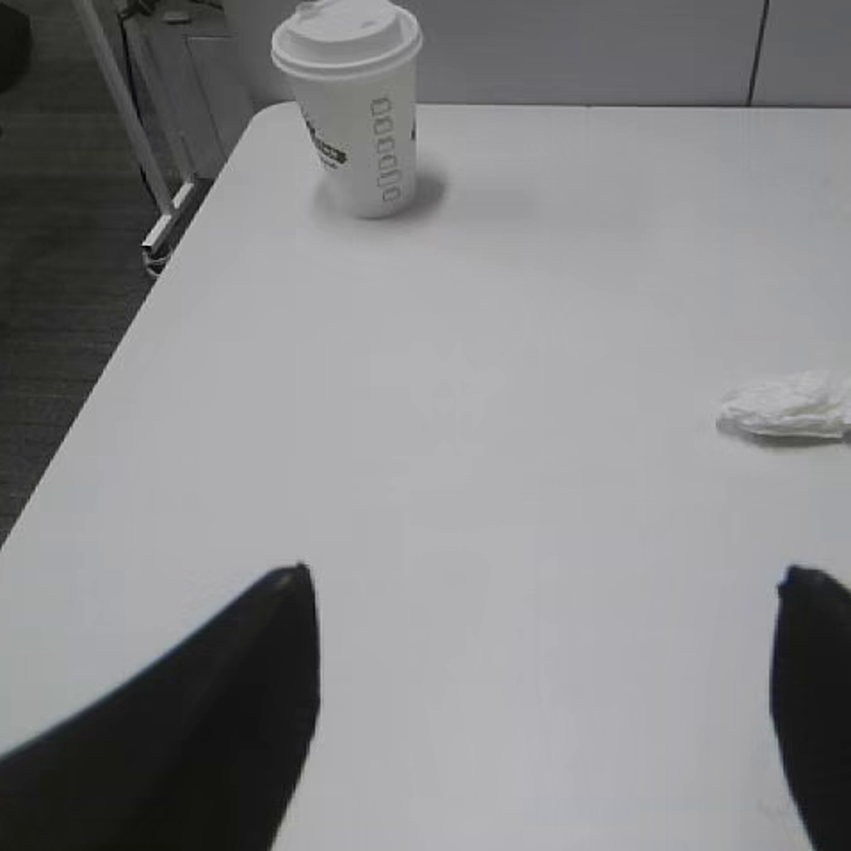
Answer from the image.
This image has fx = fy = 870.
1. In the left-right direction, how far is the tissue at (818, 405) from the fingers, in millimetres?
Estimate: 142 mm right.
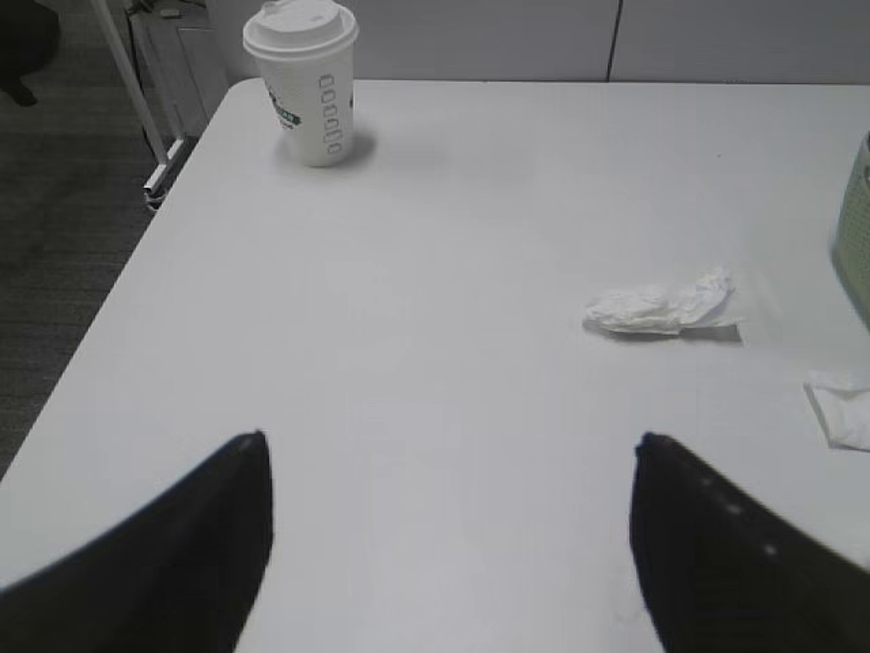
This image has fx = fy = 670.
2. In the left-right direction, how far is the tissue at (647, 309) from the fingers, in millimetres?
Estimate: 134 mm right.
